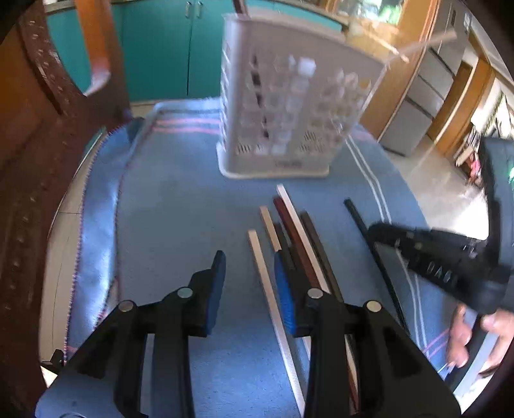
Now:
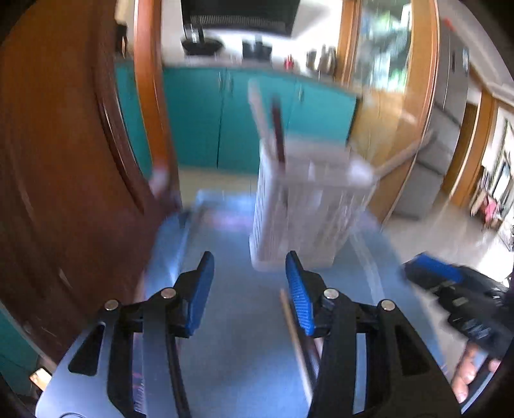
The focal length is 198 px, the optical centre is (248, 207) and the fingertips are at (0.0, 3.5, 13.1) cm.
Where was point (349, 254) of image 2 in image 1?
[347, 164]
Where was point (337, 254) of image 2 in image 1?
[333, 164]
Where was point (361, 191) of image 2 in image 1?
[367, 70]
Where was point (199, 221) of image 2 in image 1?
[151, 130]
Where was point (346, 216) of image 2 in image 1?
[344, 108]
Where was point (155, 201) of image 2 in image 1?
[85, 102]
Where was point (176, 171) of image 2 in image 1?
[121, 73]
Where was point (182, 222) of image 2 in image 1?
[132, 137]
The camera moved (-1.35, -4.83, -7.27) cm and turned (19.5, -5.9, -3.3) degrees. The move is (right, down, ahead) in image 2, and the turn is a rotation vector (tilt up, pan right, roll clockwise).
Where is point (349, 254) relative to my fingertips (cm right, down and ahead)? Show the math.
Match in image 1: (347, 164)
Lens distortion: too large to triangulate
Estimated depth ≈ 30.5 cm
Right of the camera ≈ 17.5 cm
Down from the camera ≈ 8.2 cm
Offset = (right, down, depth) - fingertips = (17.5, 8.2, 30.5) - (0.0, 3.5, 13.1) = (17.5, 4.7, 17.4) cm
Between the fingers? no
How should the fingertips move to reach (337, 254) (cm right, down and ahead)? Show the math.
Match in image 1: (333, 164)
Lens distortion: too large to triangulate
Estimated depth ≈ 30.7 cm
Right of the camera ≈ 15.2 cm
Down from the camera ≈ 8.2 cm
Offset = (right, down, depth) - fingertips = (15.2, 8.2, 30.7) - (0.0, 3.5, 13.1) = (15.2, 4.7, 17.6) cm
Between the fingers? no
